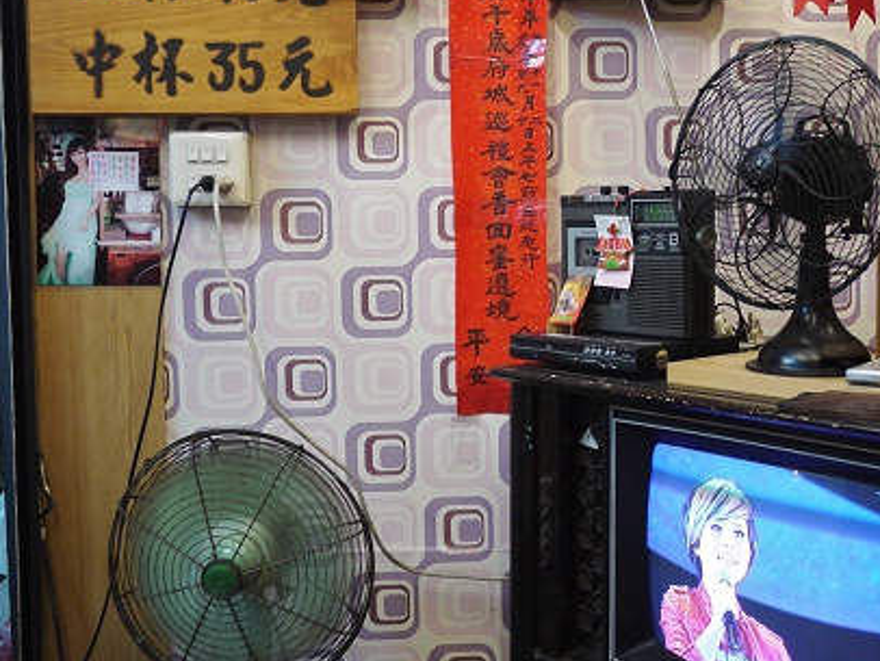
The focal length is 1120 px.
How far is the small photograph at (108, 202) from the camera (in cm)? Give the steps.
Edges: (95, 119), (95, 285)
True size ≈ 27.3 cm
Apparent size = 285 − 119 = 166 px
Depth = focal length × true size ÷ apparent size = 1120 × 27.3 ÷ 166 = 184.2 cm
